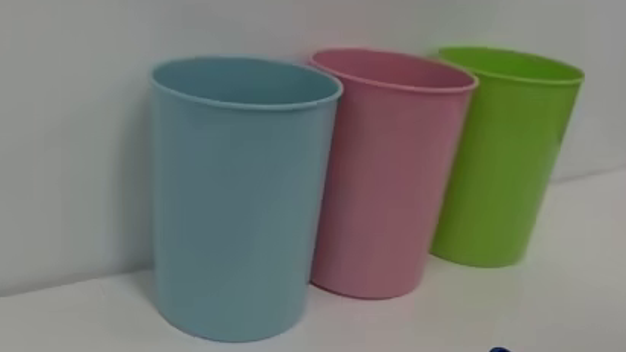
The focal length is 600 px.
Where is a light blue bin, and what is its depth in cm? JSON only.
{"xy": [242, 195], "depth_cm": 47.2}
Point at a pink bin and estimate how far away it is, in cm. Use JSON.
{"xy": [383, 171], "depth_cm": 55.1}
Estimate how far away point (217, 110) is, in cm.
43.7
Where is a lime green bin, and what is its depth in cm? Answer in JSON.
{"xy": [507, 151], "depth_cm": 62.9}
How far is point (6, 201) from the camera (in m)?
0.543
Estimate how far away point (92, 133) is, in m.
0.554
